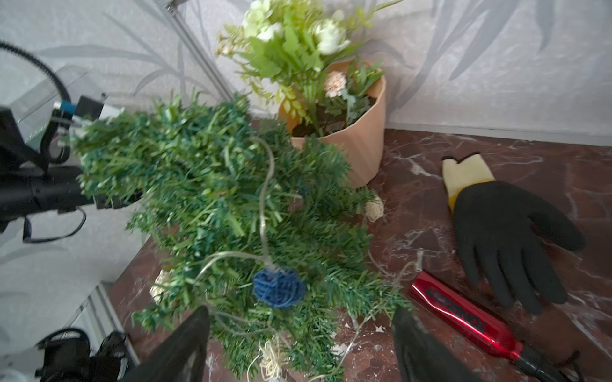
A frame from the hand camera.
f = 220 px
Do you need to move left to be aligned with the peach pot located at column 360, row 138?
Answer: No.
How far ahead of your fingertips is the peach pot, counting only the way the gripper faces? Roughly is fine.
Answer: About 29 cm along the axis.
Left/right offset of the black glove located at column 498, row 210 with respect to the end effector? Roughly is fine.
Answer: That's 30 cm right.
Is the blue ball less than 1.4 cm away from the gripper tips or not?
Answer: No.
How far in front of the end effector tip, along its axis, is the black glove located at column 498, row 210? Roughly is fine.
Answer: Something like 22 cm.
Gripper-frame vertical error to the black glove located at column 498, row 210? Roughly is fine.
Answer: You'd move 8 cm down.
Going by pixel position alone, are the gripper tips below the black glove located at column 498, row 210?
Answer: Yes.
